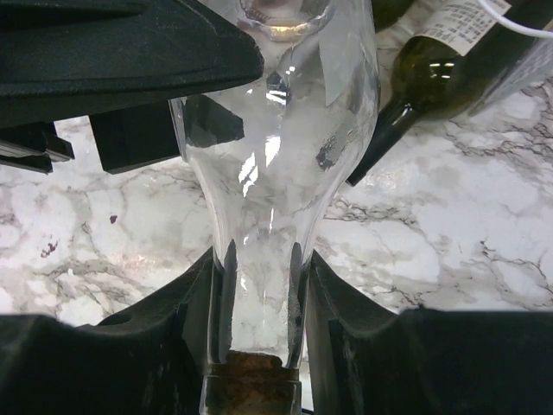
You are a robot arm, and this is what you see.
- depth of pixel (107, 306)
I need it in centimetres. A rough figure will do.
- The estimated depth of pixel (107, 306) from the camera is 36 cm.
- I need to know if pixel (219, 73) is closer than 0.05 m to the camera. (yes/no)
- no
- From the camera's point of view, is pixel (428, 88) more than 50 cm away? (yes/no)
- no
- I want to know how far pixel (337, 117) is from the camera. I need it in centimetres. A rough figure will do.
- From where the picture was taken, pixel (337, 117) is about 12 cm away.
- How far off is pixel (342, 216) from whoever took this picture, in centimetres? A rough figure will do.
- The camera sees pixel (342, 216) at a depth of 33 cm.
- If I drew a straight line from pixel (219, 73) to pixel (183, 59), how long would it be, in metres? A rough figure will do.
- distance from pixel (219, 73) to pixel (183, 59) is roughly 0.01 m
